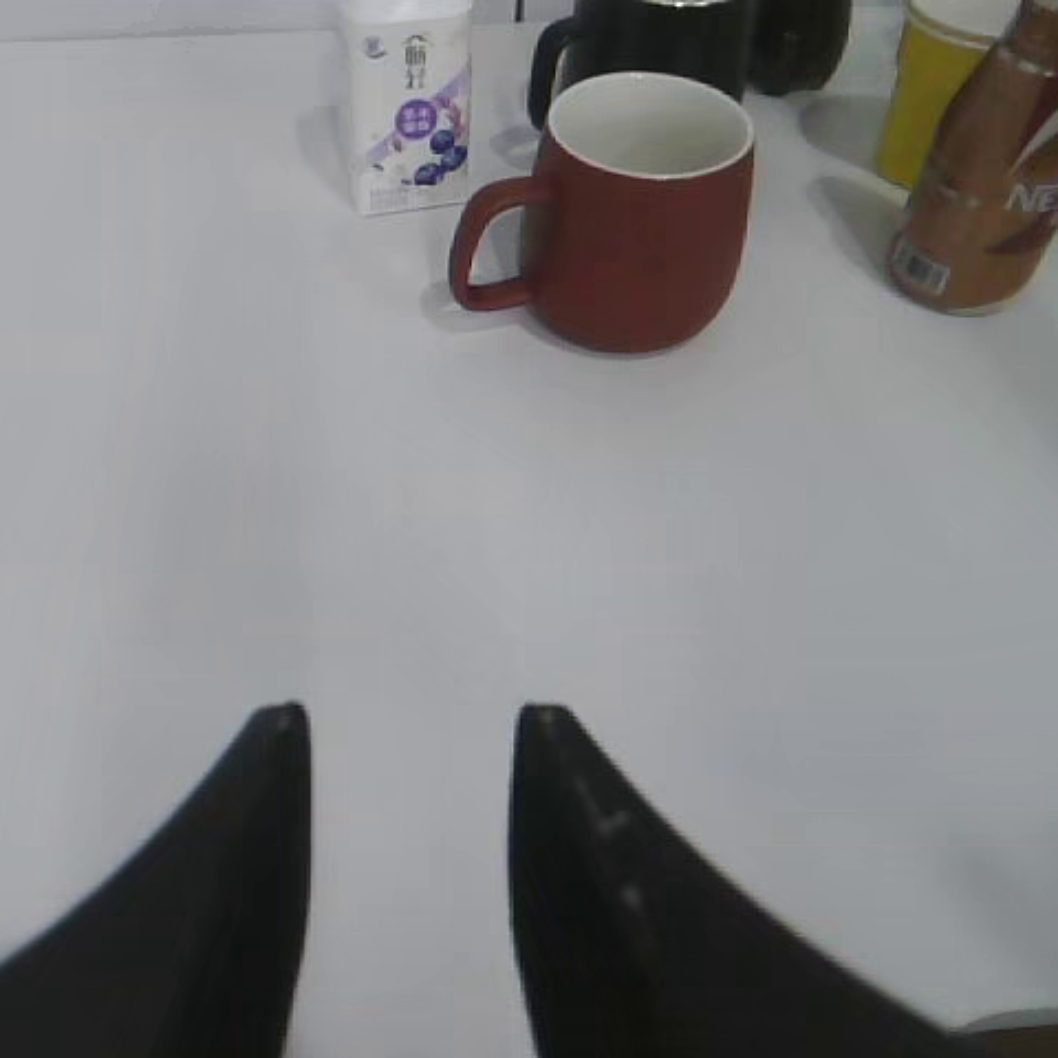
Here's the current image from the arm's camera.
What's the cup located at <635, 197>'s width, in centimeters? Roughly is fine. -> 9 centimeters.
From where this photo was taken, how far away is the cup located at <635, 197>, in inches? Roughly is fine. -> 15 inches.
